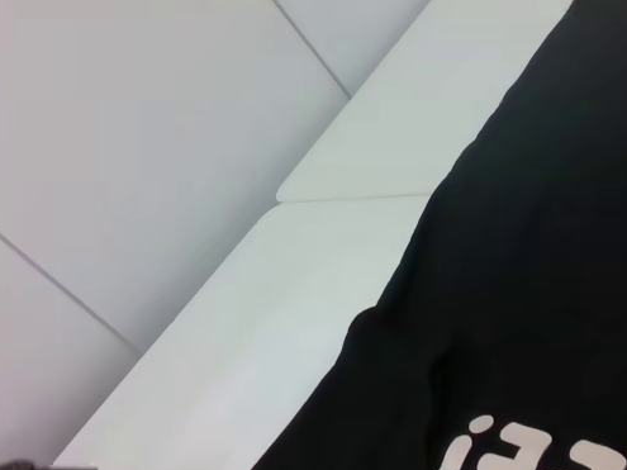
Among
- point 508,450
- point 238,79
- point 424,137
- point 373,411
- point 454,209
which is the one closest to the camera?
point 508,450

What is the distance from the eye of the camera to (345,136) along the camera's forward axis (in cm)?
86.0

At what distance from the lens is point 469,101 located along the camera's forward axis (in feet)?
2.322

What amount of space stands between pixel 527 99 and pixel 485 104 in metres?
0.061

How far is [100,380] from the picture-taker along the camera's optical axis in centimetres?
83.3

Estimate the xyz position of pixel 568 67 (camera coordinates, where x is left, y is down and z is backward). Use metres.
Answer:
(-0.207, -0.136, -0.620)

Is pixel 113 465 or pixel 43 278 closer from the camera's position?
pixel 113 465

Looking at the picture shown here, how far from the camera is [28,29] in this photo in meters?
0.768

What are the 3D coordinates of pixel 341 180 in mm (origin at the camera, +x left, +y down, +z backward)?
(-28, -55, -776)

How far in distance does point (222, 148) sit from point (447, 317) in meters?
0.463

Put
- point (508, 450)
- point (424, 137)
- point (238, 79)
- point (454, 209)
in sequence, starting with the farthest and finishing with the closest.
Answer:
point (238, 79)
point (424, 137)
point (454, 209)
point (508, 450)

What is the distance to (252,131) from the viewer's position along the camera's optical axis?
35.38 inches

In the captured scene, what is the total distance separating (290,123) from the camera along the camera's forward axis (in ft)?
3.029

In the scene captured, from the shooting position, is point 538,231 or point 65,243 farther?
point 65,243

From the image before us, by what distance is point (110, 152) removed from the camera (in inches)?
32.24

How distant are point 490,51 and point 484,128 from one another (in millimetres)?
153

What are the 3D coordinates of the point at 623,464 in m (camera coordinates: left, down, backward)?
(-0.135, 0.100, -0.331)

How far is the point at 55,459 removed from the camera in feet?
2.642

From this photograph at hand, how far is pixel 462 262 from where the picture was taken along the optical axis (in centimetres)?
52.0

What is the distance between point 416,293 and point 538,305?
109 mm

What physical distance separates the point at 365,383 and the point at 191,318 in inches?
13.02

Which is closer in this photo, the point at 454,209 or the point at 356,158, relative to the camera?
the point at 454,209

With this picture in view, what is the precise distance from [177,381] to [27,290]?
209mm
